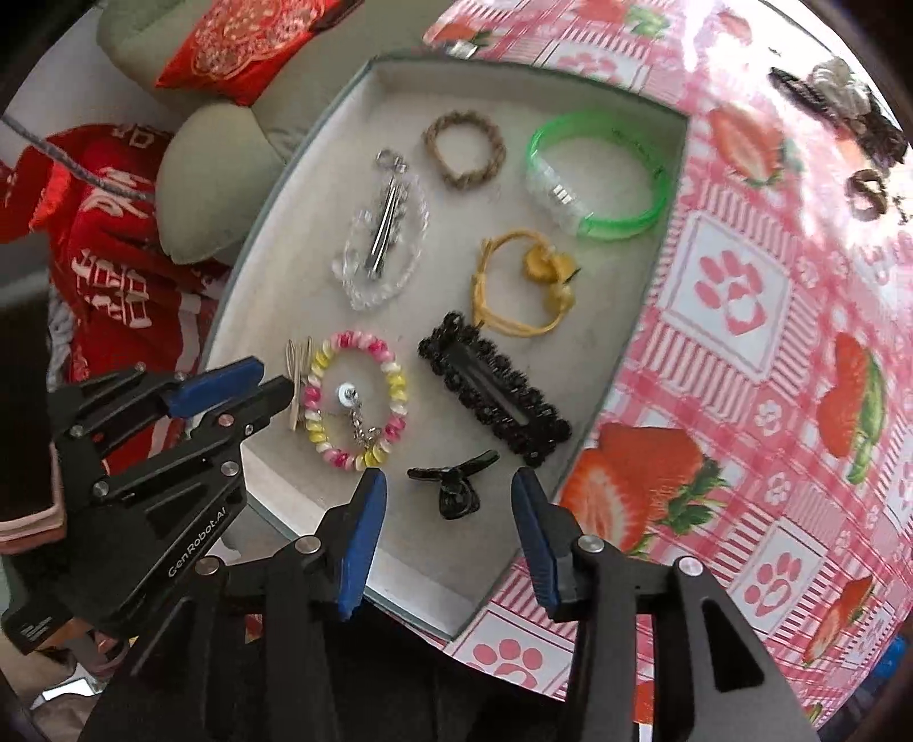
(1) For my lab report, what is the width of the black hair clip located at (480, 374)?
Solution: around 2.7 cm
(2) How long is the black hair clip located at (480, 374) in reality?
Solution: around 7.9 cm
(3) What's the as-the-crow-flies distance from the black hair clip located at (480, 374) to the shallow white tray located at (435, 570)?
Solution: around 10.8 cm
